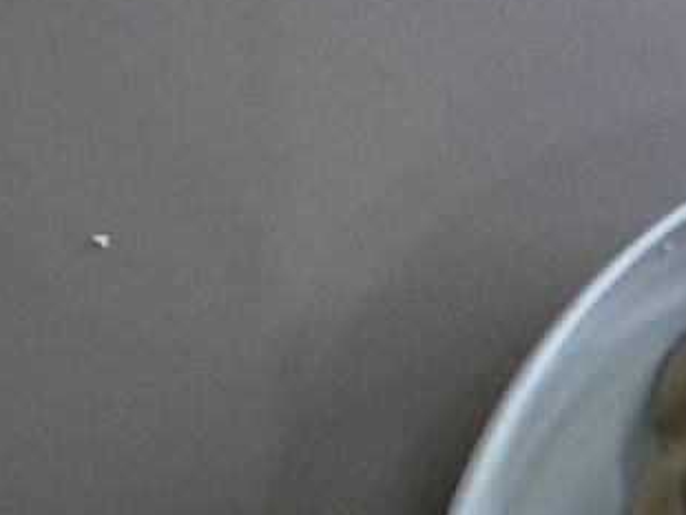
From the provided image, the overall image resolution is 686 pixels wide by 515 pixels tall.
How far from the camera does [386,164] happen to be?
0.175m

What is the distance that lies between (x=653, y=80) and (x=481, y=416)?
0.069m

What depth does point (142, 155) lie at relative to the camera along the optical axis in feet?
0.547

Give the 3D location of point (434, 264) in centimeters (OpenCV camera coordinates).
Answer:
(1.6, 0.1, 17.5)

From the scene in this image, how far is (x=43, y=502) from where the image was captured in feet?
0.520

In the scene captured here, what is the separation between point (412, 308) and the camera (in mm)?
173

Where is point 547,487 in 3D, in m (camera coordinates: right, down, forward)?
(0.033, 0.037, 0.167)

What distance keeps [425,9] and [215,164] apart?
0.151ft

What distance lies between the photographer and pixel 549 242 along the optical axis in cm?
18.0

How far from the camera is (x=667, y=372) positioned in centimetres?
16.6

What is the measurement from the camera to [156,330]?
16.4cm

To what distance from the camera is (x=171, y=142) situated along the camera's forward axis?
168 mm

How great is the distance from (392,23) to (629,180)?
0.051 meters

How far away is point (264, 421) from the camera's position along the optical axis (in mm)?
166

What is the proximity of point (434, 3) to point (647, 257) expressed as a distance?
0.186 ft

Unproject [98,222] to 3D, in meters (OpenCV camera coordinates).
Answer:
(-0.039, -0.006, 0.164)

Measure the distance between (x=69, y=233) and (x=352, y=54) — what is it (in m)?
0.056

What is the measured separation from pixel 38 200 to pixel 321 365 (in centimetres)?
5.3
